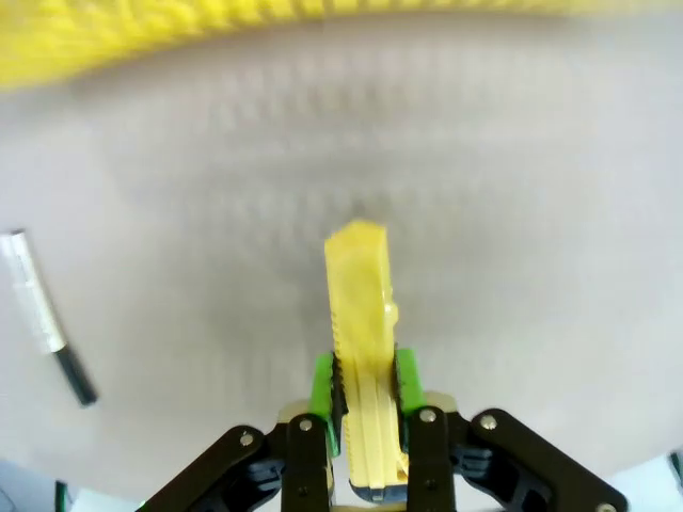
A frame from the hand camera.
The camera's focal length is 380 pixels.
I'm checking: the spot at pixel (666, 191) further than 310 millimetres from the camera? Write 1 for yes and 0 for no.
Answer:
0
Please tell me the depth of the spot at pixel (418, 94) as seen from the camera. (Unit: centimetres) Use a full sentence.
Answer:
In this image, the depth of the spot at pixel (418, 94) is roughly 16.0 centimetres.
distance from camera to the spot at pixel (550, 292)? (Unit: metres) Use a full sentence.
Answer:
From the lens, the spot at pixel (550, 292) is about 0.196 metres away.
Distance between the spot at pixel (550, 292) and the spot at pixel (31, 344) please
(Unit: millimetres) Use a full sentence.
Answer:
Measured point to point, the spot at pixel (550, 292) and the spot at pixel (31, 344) are 368 millimetres apart.
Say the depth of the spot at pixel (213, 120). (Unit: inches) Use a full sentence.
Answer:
The spot at pixel (213, 120) is at a depth of 6.6 inches.
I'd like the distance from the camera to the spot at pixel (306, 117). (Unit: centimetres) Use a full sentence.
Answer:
Looking through the camera, the spot at pixel (306, 117) is about 16.7 centimetres away.
